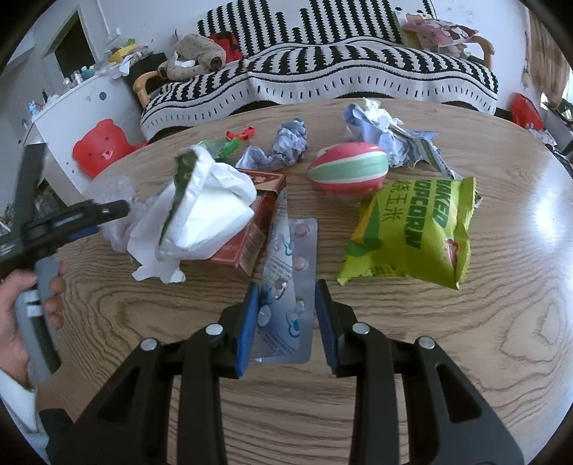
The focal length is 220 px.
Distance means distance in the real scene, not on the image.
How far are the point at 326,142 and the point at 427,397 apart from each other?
10.28 inches

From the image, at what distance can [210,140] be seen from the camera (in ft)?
1.079

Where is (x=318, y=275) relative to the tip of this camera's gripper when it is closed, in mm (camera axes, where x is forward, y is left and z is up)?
(18, -20, 9)

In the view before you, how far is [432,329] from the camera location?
10.6 centimetres

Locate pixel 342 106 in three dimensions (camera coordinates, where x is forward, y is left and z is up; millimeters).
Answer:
(308, -89, 209)

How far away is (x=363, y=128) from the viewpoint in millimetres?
143

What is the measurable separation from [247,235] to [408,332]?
0.124 m

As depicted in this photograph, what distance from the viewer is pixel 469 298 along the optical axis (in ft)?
0.355

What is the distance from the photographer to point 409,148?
0.169 m

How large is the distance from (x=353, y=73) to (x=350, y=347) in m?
0.831

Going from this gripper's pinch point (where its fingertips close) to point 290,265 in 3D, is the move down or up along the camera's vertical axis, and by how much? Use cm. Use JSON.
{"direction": "up", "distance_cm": 1.9}

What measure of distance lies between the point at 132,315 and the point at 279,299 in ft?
0.493

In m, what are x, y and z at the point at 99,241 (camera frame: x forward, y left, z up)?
(0.240, 0.283, -0.010)

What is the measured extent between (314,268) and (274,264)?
0.090 ft

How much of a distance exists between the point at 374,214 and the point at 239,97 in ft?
2.696

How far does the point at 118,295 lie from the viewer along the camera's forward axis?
0.566ft

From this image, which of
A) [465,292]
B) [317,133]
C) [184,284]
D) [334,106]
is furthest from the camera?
[334,106]

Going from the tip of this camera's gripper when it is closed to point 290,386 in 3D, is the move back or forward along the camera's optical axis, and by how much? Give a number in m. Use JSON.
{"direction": "back", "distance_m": 0.023}

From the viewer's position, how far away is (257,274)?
0.157 meters

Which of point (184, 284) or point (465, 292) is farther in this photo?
point (184, 284)

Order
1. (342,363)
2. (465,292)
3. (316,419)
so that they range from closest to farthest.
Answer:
1. (342,363)
2. (316,419)
3. (465,292)

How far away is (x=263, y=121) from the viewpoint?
32.5 cm

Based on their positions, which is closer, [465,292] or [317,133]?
[465,292]

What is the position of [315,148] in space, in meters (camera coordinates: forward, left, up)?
(0.242, -0.032, 0.100)

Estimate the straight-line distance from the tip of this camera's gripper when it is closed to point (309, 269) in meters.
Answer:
0.020

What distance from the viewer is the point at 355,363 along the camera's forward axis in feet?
0.200
